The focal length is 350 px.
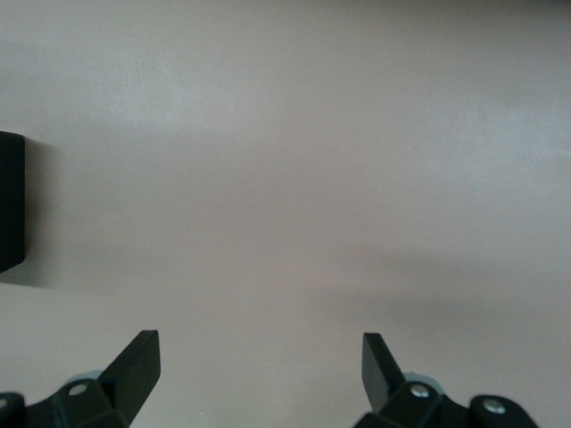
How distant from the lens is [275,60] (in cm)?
53.5

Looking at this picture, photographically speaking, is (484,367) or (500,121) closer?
(500,121)

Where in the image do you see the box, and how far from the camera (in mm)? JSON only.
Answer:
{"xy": [12, 200], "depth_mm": 553}

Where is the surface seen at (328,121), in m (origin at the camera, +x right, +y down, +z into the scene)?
(0.065, -0.149, 0.547)

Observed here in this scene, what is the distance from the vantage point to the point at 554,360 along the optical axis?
0.598m

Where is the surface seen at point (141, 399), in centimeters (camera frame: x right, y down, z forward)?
(-5.5, 7.0, 13.0)

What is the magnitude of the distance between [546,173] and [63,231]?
0.808 m

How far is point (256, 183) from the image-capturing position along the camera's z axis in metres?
0.566

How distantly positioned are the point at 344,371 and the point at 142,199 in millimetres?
463

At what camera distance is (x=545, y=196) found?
21.83 inches

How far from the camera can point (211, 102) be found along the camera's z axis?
0.548 m

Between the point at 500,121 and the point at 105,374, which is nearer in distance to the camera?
the point at 105,374

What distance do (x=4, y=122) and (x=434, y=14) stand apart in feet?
2.318

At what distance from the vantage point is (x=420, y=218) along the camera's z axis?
566mm

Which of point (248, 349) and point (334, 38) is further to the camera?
point (248, 349)

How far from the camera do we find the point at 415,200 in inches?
22.12

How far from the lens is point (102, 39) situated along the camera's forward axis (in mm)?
539

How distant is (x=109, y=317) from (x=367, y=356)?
0.598 metres
